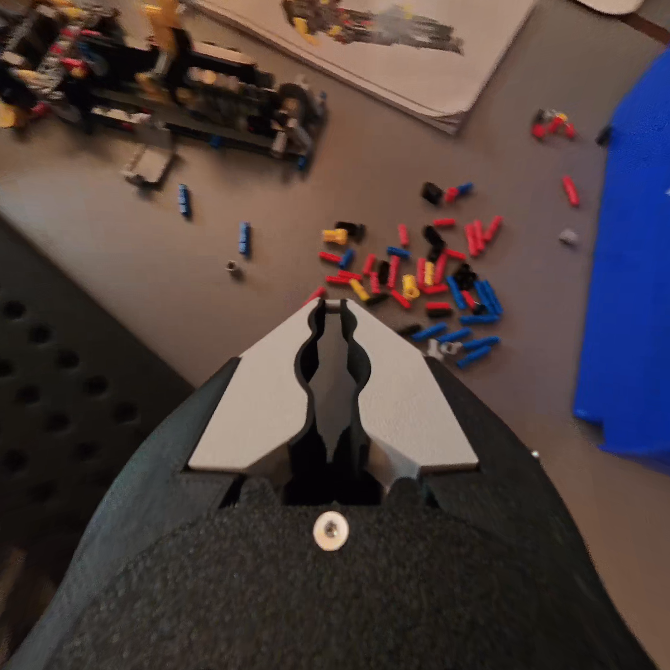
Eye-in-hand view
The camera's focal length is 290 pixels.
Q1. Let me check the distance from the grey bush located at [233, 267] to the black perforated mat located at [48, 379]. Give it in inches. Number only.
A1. 4.5

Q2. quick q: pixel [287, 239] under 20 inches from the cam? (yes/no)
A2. Yes

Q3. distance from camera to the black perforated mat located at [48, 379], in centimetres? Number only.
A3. 15.1

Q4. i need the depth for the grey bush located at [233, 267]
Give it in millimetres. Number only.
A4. 191

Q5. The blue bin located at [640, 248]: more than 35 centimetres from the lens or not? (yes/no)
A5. No

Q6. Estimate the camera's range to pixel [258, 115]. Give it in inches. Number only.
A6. 8.1

